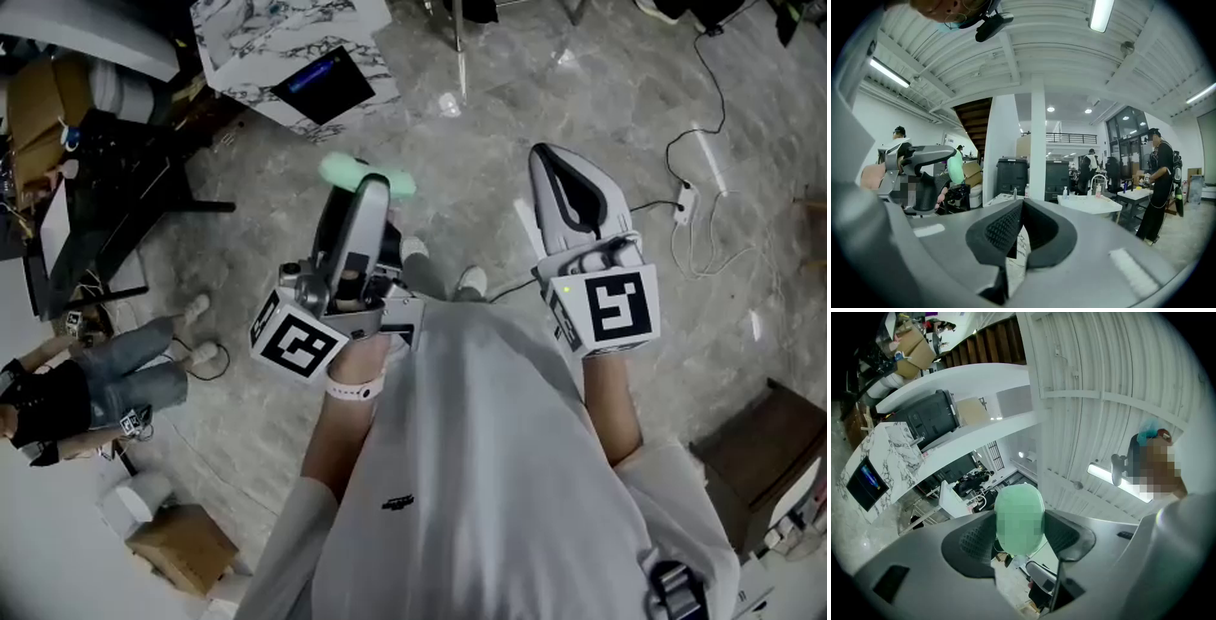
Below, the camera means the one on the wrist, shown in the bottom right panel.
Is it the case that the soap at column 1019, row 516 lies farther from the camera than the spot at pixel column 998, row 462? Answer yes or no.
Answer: No.
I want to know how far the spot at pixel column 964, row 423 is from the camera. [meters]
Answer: 1.758 m.
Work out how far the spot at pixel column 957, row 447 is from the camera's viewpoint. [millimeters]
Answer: 862 mm.
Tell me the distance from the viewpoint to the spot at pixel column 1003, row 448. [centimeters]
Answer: 750.9 cm.
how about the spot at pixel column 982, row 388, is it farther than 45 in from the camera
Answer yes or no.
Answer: Yes.
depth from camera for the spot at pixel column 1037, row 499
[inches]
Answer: 4.3 in.
